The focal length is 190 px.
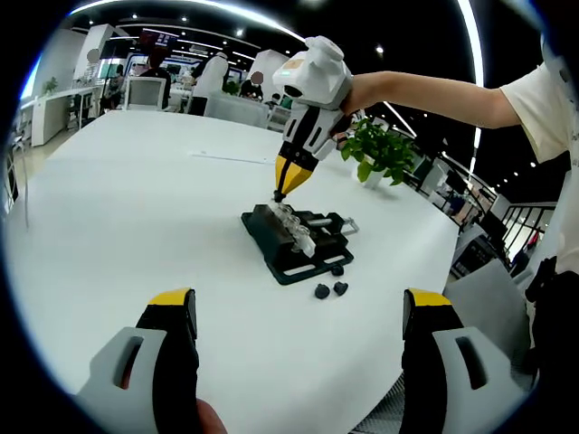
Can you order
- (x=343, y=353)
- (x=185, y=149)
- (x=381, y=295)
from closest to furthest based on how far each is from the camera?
(x=343, y=353) < (x=381, y=295) < (x=185, y=149)

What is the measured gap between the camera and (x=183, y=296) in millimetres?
83

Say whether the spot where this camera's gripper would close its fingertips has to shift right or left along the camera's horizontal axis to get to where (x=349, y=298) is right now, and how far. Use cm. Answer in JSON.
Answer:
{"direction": "right", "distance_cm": 6.9}

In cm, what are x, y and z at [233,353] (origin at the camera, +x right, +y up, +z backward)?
(-5.6, -12.8, -12.7)

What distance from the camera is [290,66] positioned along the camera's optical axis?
16.2 cm

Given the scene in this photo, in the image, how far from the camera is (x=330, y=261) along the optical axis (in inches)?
11.37

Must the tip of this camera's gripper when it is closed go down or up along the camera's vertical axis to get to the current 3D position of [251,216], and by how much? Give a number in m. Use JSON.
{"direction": "up", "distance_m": 0.049}

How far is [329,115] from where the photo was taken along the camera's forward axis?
20.5cm

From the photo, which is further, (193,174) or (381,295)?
(193,174)

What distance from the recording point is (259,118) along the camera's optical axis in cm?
130.0

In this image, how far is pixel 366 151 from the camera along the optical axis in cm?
72.7

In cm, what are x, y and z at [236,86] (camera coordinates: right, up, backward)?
(-91.1, 187.1, -234.4)

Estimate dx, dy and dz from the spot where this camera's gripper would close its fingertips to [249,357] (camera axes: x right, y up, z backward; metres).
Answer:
(-0.046, -0.073, -0.014)

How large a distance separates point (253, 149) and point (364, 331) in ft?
2.078

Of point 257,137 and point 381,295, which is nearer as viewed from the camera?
point 381,295

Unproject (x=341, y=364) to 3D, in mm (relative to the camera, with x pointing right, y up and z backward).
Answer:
(47, -162, -147)

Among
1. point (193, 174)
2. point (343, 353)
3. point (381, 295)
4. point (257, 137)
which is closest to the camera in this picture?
point (343, 353)

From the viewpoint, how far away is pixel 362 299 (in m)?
0.243

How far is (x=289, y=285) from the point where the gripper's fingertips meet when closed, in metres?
0.115

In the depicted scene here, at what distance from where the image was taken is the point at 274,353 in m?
0.141

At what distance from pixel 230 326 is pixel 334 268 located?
16.8 cm

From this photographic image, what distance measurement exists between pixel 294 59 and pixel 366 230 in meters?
0.396

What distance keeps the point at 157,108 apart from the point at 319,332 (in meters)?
1.927

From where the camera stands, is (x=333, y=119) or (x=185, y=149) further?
(x=185, y=149)

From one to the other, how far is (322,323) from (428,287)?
0.986 feet

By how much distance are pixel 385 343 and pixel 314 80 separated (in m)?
0.320

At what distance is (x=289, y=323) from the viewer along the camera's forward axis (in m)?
0.178
